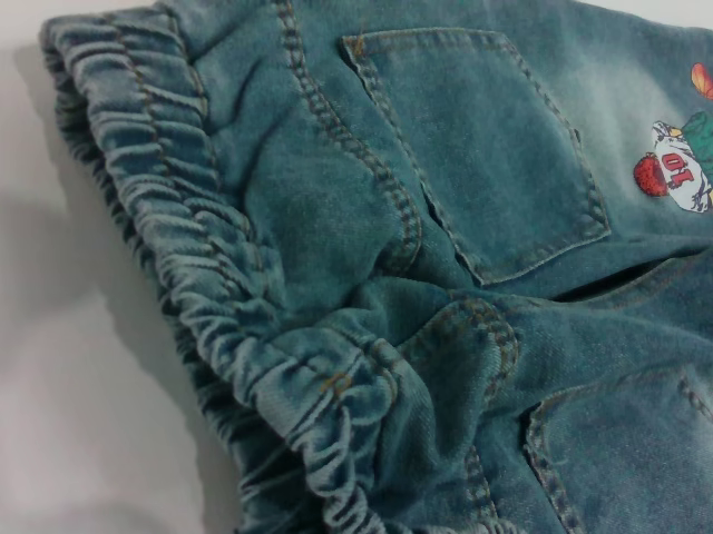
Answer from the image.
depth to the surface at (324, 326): 19 cm
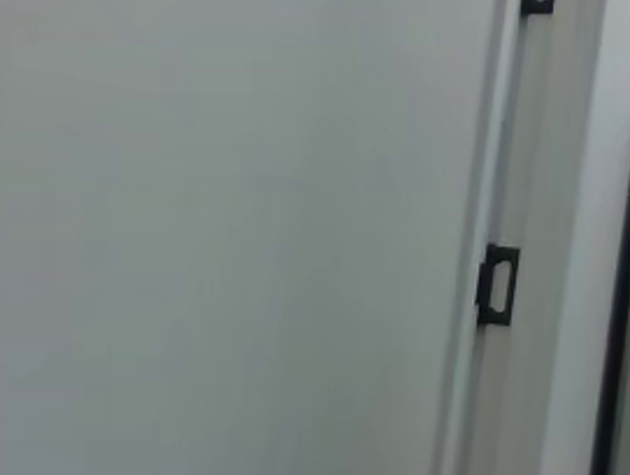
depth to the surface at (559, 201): 229 cm
